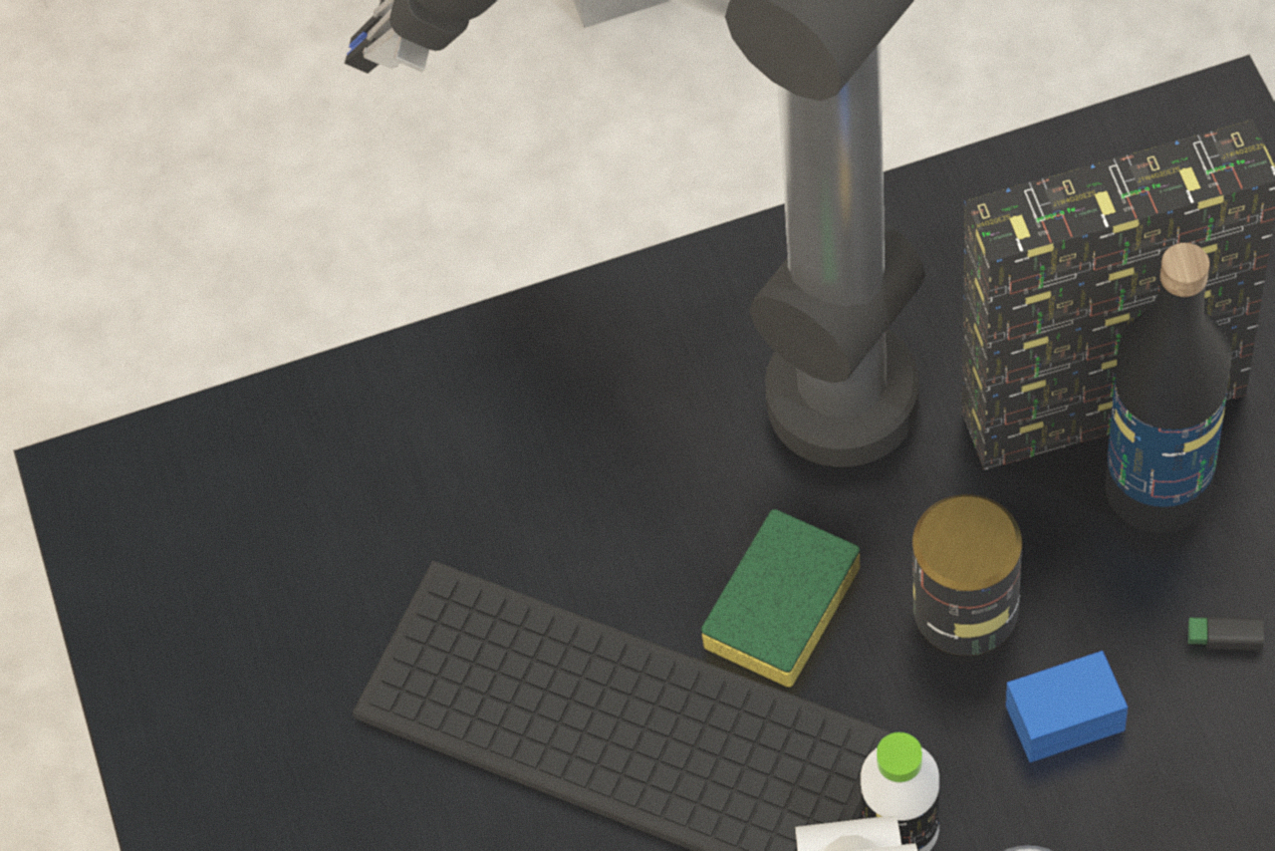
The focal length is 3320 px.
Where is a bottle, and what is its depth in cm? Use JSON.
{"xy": [902, 788], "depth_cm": 217.7}
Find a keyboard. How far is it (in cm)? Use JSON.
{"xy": [613, 719], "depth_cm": 231.4}
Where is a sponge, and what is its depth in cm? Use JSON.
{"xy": [781, 597], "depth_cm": 233.7}
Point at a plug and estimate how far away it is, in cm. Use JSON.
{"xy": [1227, 633], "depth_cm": 231.0}
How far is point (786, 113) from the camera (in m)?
2.092
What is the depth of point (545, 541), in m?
2.407
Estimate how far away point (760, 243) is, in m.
2.519
